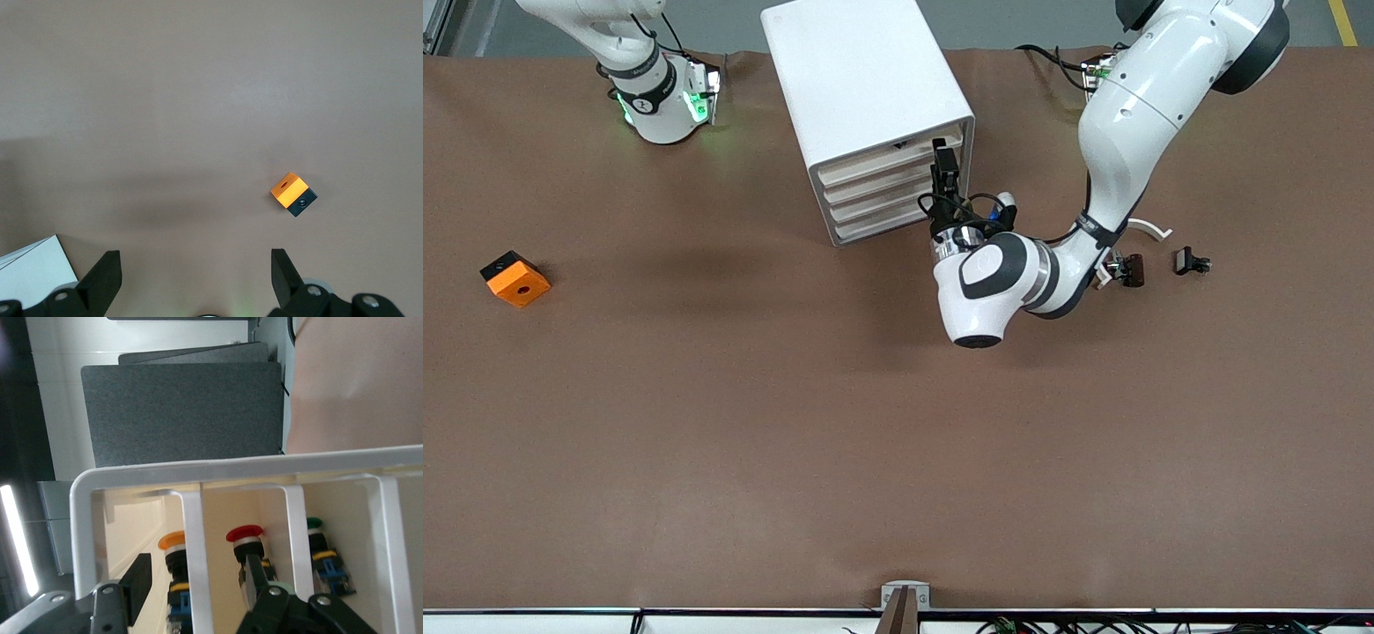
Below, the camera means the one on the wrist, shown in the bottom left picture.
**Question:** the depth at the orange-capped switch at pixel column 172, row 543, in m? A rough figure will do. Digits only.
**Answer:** 0.22

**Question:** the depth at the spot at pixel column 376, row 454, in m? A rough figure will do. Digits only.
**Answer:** 0.17

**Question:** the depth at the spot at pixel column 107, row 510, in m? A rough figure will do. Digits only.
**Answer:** 0.17

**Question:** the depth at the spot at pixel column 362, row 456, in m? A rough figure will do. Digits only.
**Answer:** 0.16

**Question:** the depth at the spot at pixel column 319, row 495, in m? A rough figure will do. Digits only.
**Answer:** 0.27

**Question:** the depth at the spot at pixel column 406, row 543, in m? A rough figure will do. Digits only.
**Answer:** 0.17

